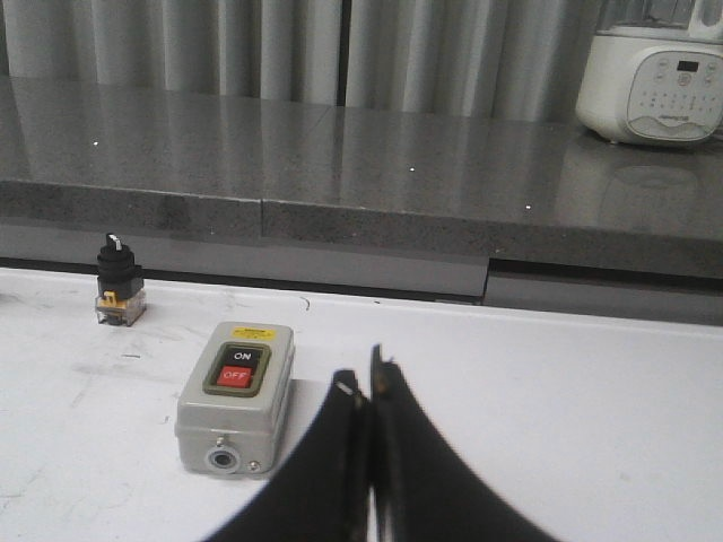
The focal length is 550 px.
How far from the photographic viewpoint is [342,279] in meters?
0.566

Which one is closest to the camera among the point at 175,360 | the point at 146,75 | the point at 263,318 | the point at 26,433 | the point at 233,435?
the point at 233,435

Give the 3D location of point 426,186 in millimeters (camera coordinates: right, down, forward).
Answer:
(74, -77, 605)

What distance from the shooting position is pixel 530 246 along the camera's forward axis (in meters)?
0.521

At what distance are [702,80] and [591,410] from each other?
1.986 feet

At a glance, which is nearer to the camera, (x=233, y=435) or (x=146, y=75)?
(x=233, y=435)

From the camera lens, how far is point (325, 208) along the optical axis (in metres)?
0.518

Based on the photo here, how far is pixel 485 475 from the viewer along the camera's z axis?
13.89 inches

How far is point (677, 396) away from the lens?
443 mm

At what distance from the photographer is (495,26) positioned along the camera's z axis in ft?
3.407

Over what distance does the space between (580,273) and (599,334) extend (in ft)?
0.207

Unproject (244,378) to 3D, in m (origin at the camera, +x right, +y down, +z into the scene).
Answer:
(-0.069, 0.073, 0.338)

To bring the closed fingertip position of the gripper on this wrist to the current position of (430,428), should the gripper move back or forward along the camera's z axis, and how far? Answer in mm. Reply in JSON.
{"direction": "back", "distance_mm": 29}

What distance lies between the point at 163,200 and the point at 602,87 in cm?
68.8

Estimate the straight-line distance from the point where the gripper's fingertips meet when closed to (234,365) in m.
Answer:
0.248

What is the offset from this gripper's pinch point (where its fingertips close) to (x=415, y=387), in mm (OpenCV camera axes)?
(41, 69, 314)

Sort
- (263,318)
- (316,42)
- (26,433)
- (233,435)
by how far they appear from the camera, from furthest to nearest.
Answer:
(316,42), (263,318), (26,433), (233,435)

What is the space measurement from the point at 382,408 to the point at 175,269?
20.08 inches

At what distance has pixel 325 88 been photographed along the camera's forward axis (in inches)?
42.95

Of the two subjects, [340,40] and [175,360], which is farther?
[340,40]

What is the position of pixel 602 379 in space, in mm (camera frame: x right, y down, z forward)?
(200, 100, 457)

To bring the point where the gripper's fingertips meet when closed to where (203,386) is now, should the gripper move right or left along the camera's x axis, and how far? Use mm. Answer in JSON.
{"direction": "left", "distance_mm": 94}

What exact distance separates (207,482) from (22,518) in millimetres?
96

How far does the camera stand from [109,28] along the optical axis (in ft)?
3.505

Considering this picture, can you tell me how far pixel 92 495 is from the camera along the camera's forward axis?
1.039ft

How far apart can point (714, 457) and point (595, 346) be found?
139 millimetres

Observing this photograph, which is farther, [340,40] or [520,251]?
[340,40]
